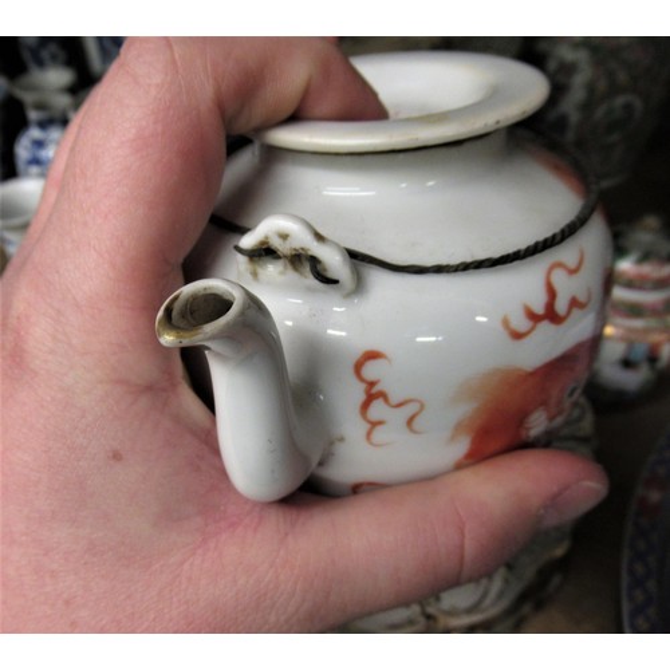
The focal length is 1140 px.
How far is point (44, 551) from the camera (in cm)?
23.8
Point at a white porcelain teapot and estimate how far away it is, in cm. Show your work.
Location: (394, 286)
Edges: (225, 466), (547, 85)
Span in pixels = sqrt((547 - 225)^2 + (466 - 85)^2) = 499 px
True span ≈ 10.6 cm
Depth = focal length * true span / span in pixels = 1140 * 10.6 / 499 = 24.2 cm
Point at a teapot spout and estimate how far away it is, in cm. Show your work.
Location: (247, 386)
Edges: (198, 282), (292, 491)
Span in pixels = sqrt((292 - 198)^2 + (491 - 282)^2) = 229 px
True span ≈ 4.4 cm
Depth = focal length * true span / span in pixels = 1140 * 4.4 / 229 = 21.9 cm
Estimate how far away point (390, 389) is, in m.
0.238
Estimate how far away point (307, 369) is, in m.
0.237
